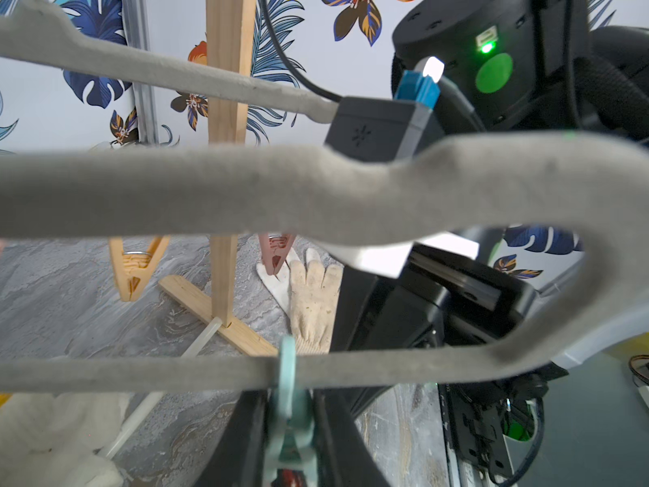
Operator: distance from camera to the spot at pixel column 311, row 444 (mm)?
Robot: About 83 mm.
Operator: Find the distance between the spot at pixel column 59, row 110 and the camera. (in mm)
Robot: About 426 mm.
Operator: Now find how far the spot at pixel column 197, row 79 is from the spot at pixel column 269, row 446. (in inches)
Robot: About 4.8 in.
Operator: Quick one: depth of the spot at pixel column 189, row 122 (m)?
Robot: About 0.623 m.
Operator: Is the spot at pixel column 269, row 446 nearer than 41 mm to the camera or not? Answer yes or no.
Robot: No.
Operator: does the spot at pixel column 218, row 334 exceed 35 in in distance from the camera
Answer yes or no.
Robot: No.
